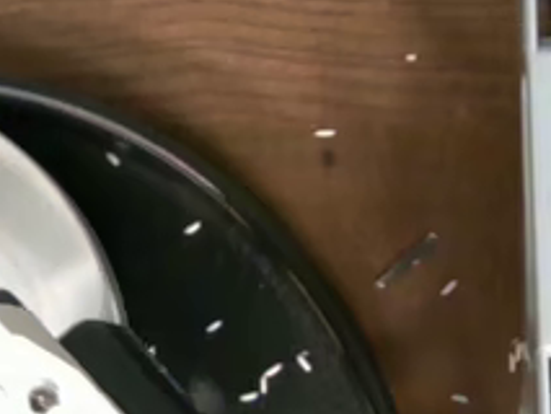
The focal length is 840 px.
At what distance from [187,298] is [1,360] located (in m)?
0.118

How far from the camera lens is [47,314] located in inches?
12.94

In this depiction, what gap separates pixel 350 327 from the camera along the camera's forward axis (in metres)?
0.290

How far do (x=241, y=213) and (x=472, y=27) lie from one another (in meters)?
0.100

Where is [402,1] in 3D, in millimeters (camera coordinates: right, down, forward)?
(43, -69, 285)

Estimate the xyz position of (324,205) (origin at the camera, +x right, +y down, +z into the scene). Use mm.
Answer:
(18, 0, 297)

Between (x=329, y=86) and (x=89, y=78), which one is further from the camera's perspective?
(x=89, y=78)

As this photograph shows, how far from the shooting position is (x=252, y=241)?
11.73 inches

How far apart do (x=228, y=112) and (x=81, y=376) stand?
13.6cm

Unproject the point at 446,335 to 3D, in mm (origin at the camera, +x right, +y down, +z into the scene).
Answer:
(59, 44, 284)

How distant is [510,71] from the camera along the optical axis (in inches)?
10.77

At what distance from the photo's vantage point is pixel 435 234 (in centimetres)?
28.4

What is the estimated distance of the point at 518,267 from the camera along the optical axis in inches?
10.82

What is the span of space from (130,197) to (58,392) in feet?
0.420

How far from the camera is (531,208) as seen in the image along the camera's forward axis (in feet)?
0.601

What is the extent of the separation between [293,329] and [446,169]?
0.078 metres

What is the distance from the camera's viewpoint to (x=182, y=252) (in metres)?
0.310

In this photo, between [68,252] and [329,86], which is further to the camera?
[68,252]

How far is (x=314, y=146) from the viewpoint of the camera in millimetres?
297

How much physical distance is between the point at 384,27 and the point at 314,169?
0.176 ft
